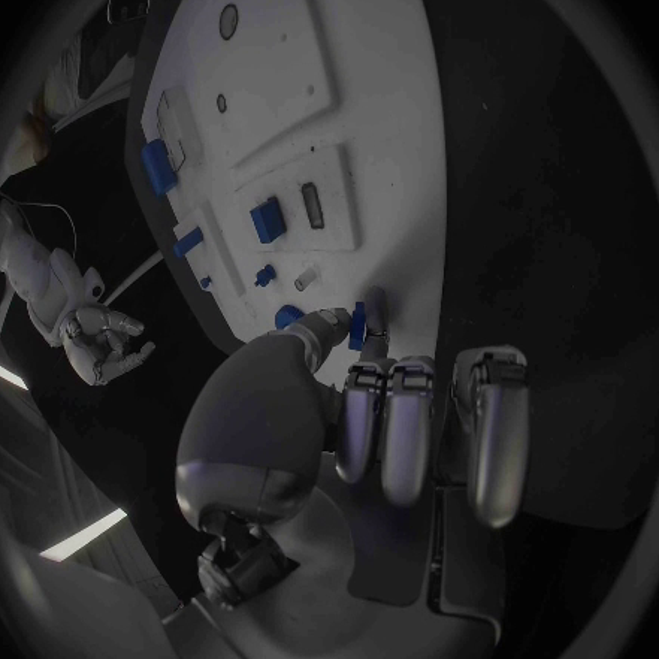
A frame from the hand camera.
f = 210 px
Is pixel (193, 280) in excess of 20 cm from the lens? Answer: Yes.
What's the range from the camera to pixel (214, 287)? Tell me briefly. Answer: That's 29.1 cm.
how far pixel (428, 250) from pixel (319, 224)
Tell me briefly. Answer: Close to 6.8 cm.
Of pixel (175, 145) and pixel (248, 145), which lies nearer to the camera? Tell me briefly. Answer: The closer one is pixel (248, 145).
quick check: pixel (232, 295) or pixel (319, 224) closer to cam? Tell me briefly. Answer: That's pixel (319, 224).
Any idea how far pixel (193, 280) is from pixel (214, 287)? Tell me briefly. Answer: 19.5 cm
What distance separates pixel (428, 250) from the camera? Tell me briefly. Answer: Approximately 10.1 cm.
